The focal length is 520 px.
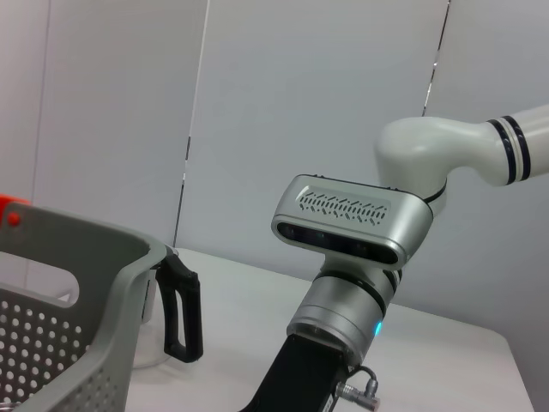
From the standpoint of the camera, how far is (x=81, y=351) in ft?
1.155

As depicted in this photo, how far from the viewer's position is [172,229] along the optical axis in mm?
959

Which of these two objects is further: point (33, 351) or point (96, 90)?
point (96, 90)

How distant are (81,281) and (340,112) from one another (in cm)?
61.4

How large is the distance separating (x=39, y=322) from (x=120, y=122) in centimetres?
41.6

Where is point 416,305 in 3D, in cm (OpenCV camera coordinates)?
(25.2, 16.6, 89.7)

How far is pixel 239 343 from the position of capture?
0.635 meters

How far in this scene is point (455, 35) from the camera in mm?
815

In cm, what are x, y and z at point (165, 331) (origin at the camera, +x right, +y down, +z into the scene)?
(-10.6, 12.7, 54.2)

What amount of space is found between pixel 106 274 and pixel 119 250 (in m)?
0.019

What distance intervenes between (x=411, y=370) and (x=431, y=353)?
7.9 centimetres

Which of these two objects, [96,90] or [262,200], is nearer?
[96,90]

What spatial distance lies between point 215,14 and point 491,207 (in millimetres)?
554

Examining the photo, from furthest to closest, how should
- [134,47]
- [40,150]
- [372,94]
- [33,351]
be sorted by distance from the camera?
[372,94]
[134,47]
[40,150]
[33,351]

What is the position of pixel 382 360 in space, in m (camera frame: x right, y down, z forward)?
(0.145, 0.193, 0.670)

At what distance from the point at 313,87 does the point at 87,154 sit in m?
0.390

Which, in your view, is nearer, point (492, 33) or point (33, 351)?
point (33, 351)

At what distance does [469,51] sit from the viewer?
32.06 inches

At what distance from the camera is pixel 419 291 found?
89.2 centimetres

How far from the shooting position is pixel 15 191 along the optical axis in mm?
564

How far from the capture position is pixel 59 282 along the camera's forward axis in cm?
67.5

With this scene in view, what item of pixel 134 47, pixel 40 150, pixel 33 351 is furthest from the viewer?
pixel 134 47

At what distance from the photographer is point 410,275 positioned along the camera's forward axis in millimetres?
891
